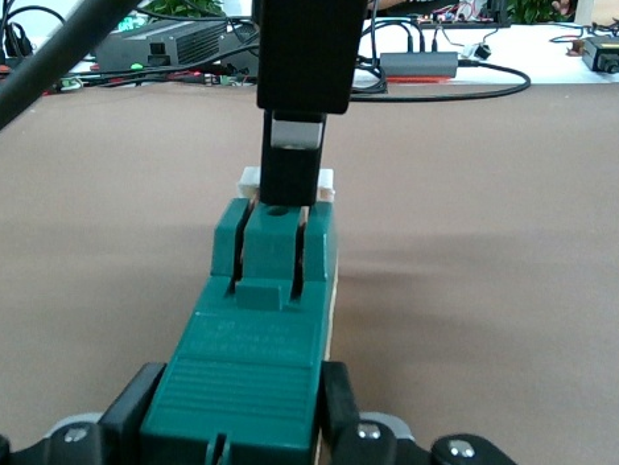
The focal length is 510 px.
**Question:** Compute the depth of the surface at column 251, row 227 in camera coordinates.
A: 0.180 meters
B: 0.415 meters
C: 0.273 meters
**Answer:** A

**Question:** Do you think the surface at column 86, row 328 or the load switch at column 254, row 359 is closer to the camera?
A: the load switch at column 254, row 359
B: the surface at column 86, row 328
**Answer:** A

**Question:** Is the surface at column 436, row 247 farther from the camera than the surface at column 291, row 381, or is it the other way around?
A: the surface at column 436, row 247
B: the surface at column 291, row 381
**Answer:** A

